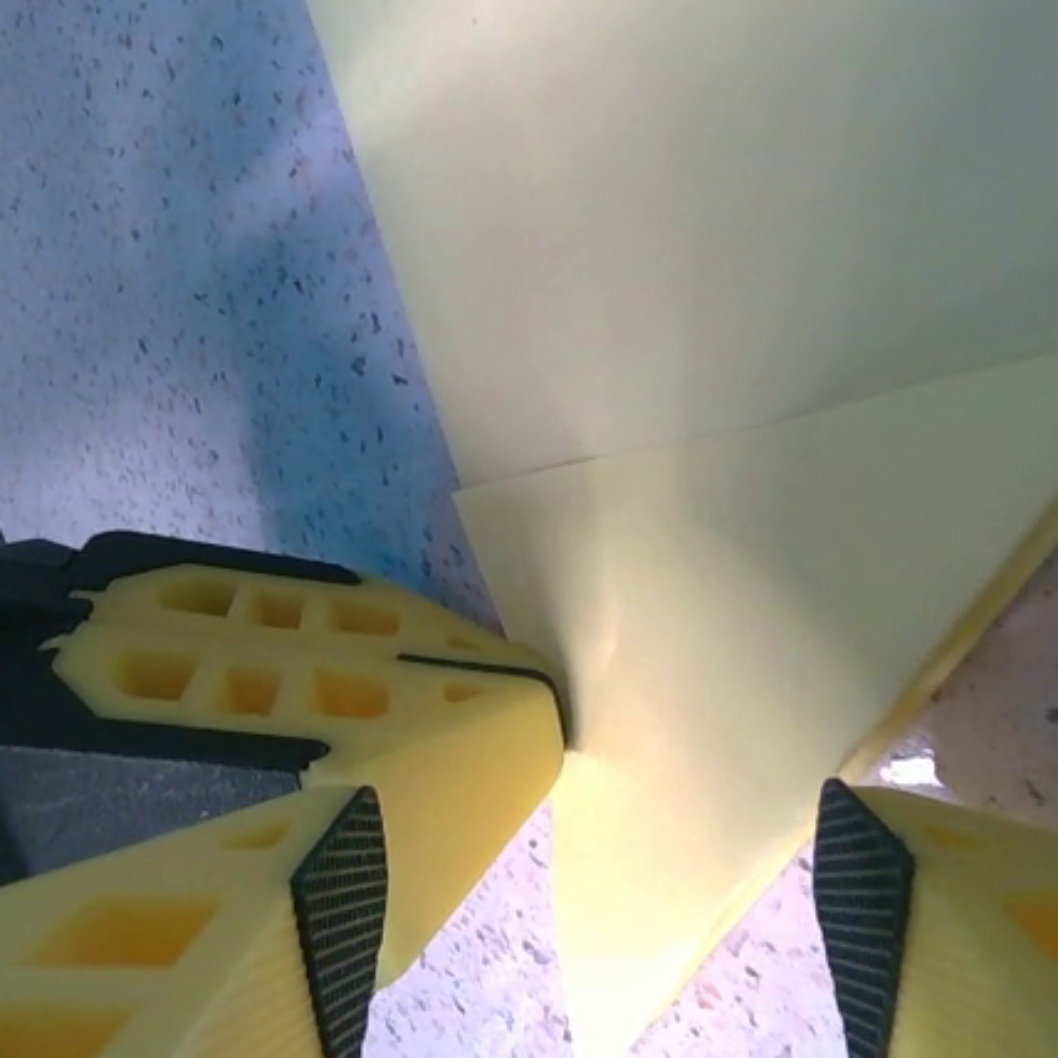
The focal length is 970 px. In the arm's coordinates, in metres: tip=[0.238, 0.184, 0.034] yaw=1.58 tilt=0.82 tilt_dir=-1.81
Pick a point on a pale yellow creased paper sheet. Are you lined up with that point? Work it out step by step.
Pale yellow creased paper sheet: pixel (777, 186)
Where the gripper would land if lowered vertically: (770, 729)
Gap right in the picture ≈ -0.001 m
Gap up in the picture ≈ 0.060 m
Picture right, in the arm's axes = (cos(yaw), sin(yaw)) = (cos(1.58), sin(1.58)) = (-0.009, 1.000)
Picture up, in the arm's axes = (-sin(yaw), cos(yaw)) = (-1.000, -0.009)
Move = gap right · picture right + gap up · picture up = -0.001 · (-0.009, 1.000) + 0.060 · (-1.000, -0.009) = (-0.060, -0.002) m
Target = tip + move = (0.238, 0.184) + (-0.060, -0.002) = (0.178, 0.182) m
Length of the move = √((-0.060)² + (-0.002)²) = 0.060 m
Lined up (within 0.02 m)? 0.060 ≥ 0.02, so no
